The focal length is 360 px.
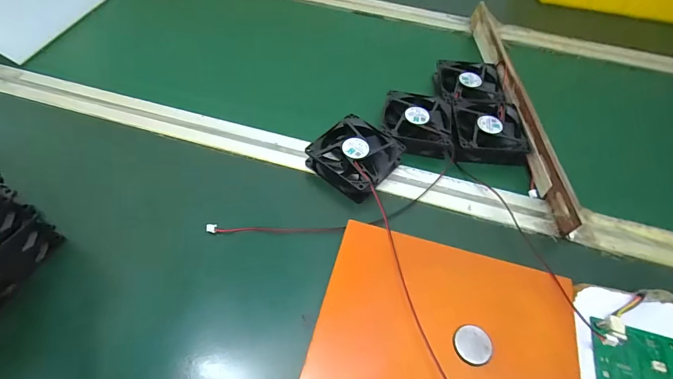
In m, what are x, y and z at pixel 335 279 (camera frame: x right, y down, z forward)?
(-0.001, 0.075, 0.300)

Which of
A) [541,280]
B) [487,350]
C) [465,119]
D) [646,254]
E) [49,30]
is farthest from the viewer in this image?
[49,30]

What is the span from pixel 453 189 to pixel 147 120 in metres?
0.366

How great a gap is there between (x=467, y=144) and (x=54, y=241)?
1.393 feet

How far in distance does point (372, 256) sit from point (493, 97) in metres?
0.288

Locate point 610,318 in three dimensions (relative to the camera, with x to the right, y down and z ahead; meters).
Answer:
(0.224, 0.105, 0.293)

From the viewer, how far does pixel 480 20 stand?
21.57 inches

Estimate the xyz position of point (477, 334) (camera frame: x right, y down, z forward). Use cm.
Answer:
(11.0, 11.3, 28.1)

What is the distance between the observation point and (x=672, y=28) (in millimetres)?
609

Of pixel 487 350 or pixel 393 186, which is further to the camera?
pixel 393 186

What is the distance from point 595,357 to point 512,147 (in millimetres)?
218

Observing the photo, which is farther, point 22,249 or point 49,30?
point 49,30

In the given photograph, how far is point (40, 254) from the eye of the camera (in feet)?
1.054

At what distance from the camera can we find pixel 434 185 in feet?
1.290

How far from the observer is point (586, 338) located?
289 millimetres

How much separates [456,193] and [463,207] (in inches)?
0.71

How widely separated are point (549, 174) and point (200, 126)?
396 millimetres

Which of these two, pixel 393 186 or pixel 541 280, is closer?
pixel 541 280

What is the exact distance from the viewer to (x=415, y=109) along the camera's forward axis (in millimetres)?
429

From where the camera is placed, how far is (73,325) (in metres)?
0.402

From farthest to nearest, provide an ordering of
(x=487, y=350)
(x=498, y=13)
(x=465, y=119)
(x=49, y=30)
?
(x=498, y=13) → (x=49, y=30) → (x=465, y=119) → (x=487, y=350)

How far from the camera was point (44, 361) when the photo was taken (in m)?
0.368

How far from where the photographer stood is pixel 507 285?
30.7 cm
